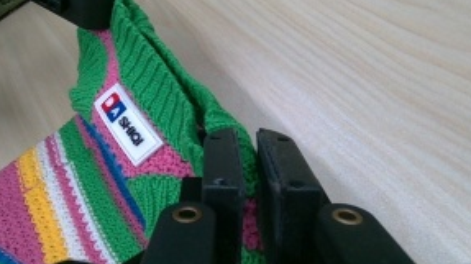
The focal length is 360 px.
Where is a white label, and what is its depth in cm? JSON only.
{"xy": [133, 133], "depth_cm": 12.5}
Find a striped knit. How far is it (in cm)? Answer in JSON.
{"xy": [71, 204], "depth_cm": 19.8}
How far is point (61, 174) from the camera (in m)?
0.209
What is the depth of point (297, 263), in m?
0.077
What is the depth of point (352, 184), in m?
0.176
